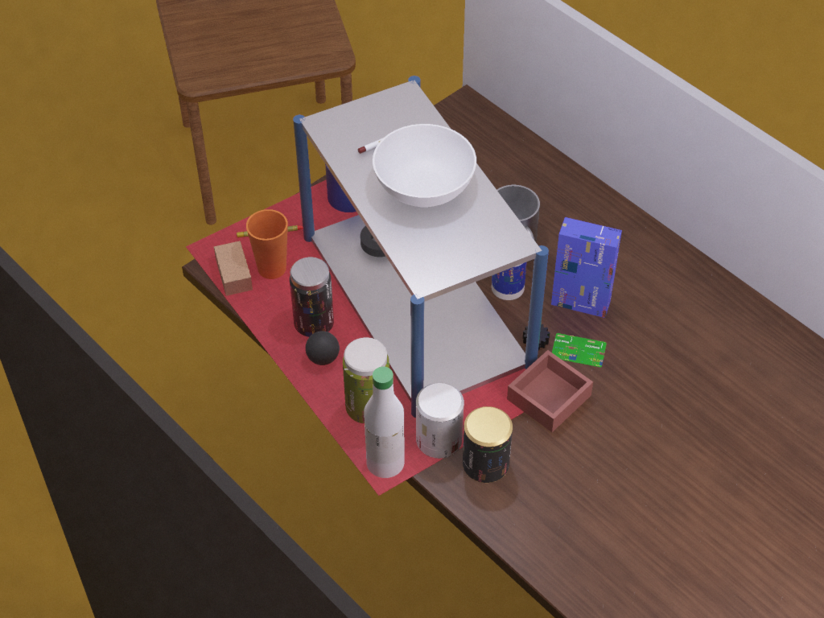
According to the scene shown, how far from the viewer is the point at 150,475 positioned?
2.05 metres

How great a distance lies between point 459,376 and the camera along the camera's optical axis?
2398 millimetres

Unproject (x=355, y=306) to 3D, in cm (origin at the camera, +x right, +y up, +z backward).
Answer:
(-9.7, 0.3, -249.1)

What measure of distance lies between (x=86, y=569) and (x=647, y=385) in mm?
1181

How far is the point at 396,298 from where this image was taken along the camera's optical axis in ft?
8.21

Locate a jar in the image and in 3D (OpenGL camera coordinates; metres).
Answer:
(311, 296), at (-0.163, 0.020, -2.375)

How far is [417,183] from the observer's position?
228.7cm

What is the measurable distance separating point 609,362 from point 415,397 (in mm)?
347

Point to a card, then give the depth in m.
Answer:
(579, 349), 2.448 m

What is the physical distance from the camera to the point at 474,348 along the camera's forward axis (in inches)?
95.85

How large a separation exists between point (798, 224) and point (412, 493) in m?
1.27

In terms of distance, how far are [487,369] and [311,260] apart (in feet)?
1.12

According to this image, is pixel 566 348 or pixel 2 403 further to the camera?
pixel 2 403

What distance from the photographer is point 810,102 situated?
4119 mm

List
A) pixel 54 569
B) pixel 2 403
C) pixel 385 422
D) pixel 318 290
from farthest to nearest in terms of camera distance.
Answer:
pixel 2 403 > pixel 54 569 > pixel 318 290 > pixel 385 422

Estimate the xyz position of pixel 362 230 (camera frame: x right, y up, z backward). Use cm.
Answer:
(-8.8, 13.9, -257.7)

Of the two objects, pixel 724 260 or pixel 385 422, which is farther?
pixel 724 260

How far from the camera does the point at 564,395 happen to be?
2384 mm

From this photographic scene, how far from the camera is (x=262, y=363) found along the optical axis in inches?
139.39
